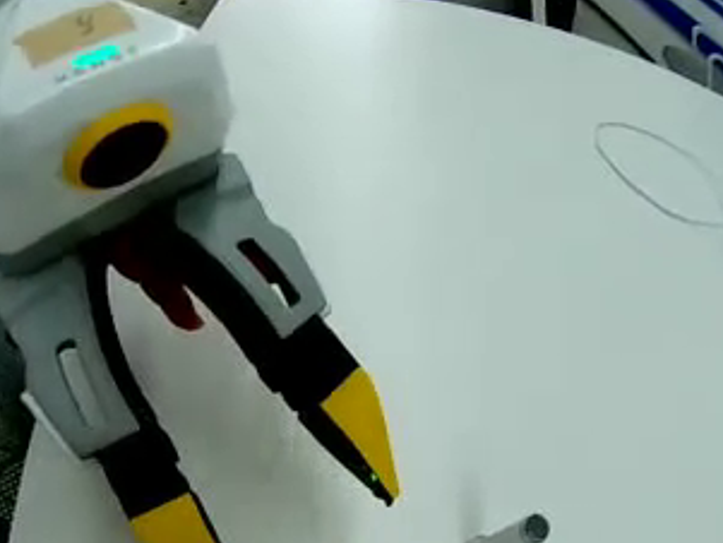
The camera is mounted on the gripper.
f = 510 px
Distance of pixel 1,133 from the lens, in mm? 79
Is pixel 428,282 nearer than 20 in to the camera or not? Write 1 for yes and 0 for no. 1
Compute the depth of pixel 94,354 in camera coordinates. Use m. 0.13
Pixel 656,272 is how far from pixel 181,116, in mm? 358
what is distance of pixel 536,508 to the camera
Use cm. 22
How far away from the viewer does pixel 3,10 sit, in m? 0.09
